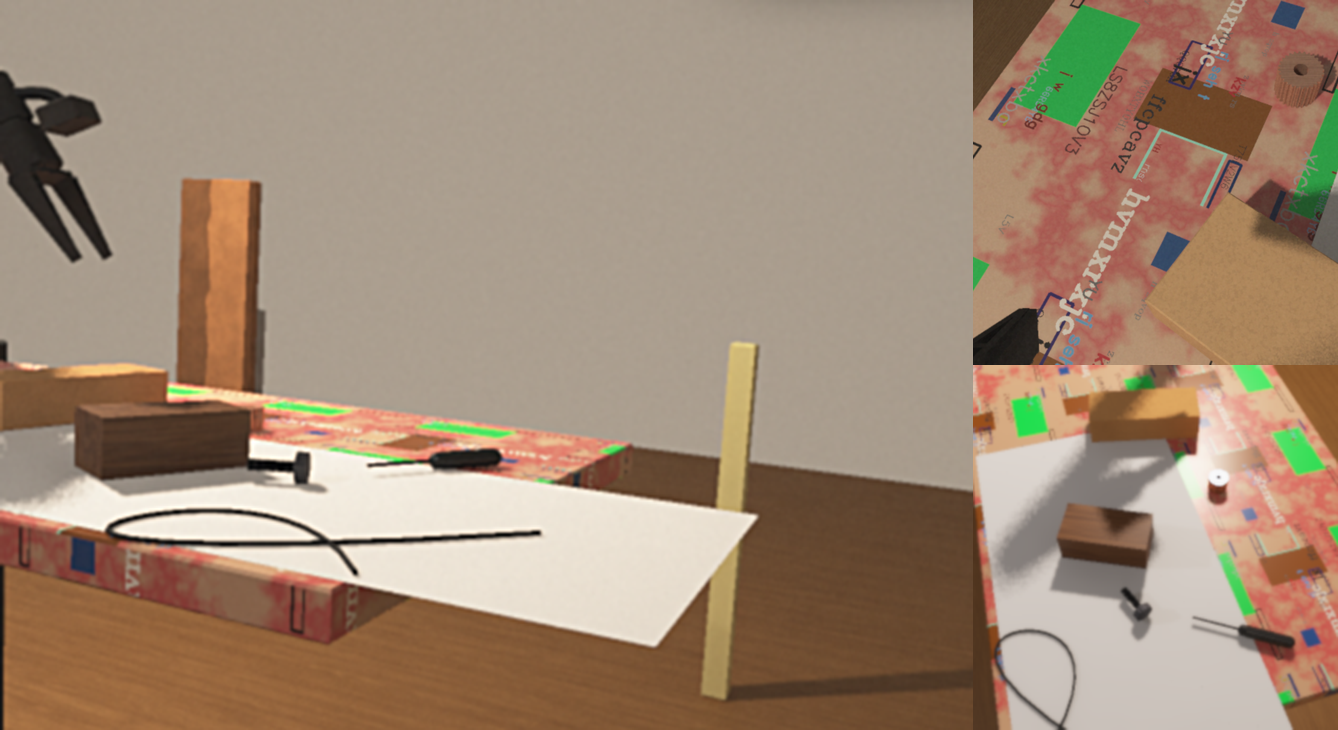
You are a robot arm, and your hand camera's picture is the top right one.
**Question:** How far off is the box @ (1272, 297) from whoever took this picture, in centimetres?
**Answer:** It's about 22.4 centimetres away.

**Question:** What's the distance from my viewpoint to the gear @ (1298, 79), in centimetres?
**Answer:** It's roughly 29.9 centimetres from the lens.

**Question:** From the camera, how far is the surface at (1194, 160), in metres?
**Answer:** 0.307 metres or so.

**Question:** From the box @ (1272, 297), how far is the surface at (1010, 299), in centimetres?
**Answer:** Looks like 14.7 centimetres.

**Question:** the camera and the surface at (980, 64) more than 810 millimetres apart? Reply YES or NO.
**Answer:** YES.

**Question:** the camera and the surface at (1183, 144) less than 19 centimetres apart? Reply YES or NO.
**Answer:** NO.

